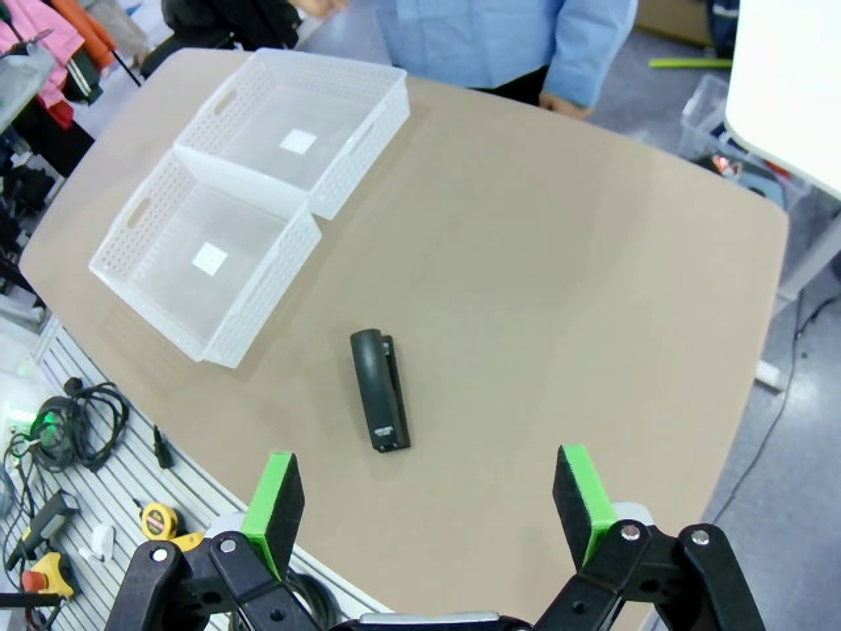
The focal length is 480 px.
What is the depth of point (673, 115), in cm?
159.1
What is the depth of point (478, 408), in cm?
45.8
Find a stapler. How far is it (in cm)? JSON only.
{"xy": [379, 389], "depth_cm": 43.9}
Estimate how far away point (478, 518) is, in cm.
42.0
